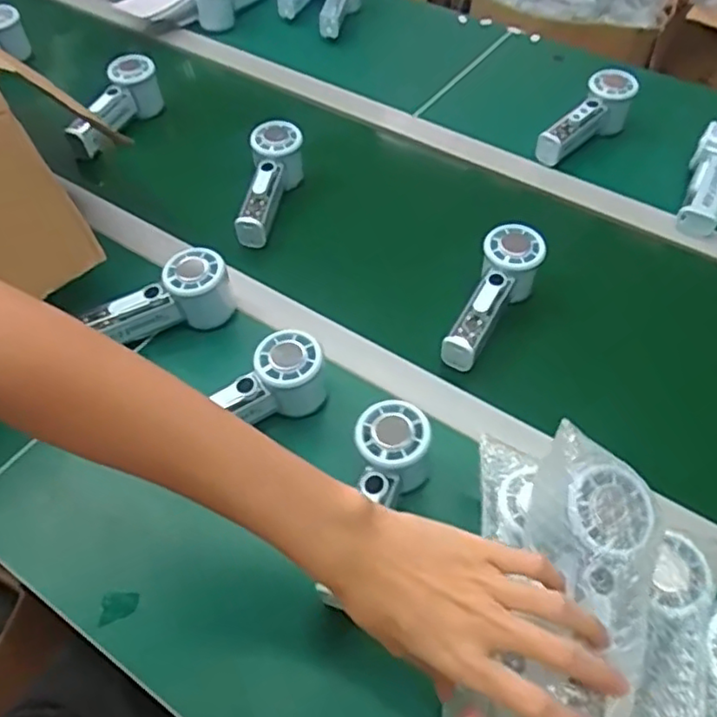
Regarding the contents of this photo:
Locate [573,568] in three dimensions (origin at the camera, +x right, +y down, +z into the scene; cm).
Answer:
(13.2, 12.9, 40.3)

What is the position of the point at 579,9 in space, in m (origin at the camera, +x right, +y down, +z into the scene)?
(0.562, -0.888, 1.668)

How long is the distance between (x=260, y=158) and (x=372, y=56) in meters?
0.403

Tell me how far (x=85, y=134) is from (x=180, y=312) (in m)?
0.314

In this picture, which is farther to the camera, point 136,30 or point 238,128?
point 136,30

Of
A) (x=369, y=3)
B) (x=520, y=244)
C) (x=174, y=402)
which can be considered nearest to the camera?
(x=174, y=402)

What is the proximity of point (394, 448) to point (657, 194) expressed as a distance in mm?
626

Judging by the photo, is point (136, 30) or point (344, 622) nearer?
point (344, 622)

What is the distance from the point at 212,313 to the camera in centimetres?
64.5

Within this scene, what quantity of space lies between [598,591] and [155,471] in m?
0.266

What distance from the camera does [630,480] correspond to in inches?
16.12

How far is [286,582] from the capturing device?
1.656 feet

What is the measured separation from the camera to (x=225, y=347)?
0.628 meters

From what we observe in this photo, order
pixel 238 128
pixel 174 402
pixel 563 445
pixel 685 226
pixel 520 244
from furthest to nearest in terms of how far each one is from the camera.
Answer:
pixel 238 128, pixel 685 226, pixel 520 244, pixel 563 445, pixel 174 402

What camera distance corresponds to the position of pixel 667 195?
0.891 metres

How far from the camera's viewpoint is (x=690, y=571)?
43.1cm

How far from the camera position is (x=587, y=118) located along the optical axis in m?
0.776

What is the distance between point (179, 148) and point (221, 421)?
577 mm

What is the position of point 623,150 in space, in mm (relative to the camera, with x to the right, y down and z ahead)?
(363, -284, 897)

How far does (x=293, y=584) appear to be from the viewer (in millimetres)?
503

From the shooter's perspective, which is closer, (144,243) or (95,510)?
(95,510)

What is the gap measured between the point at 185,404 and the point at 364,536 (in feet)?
0.402

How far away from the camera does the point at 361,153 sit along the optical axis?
809 millimetres
